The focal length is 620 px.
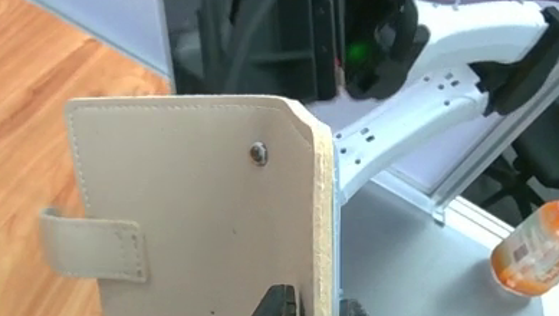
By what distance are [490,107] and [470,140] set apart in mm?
294

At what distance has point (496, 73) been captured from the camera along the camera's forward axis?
607mm

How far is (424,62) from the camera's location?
0.484 m

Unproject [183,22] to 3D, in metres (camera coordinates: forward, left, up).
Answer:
(0.291, 0.043, 0.060)

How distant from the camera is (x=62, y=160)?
2.262 feet

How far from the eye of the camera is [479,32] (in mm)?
511

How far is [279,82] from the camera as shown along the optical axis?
0.307 meters

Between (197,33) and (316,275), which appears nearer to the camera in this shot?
(316,275)

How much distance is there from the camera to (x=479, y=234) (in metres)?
0.981

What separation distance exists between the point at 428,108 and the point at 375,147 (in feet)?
0.214

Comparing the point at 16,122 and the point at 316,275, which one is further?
the point at 16,122

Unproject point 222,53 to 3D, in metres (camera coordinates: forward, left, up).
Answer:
(0.265, 0.023, 0.042)

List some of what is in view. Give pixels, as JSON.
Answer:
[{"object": "card holder", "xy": [196, 233]}]

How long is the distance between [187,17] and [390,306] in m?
0.569

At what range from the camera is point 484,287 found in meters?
0.890

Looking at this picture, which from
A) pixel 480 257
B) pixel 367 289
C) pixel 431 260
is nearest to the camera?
pixel 367 289

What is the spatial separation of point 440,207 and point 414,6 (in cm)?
58.8

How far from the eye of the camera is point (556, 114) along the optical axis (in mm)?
2610
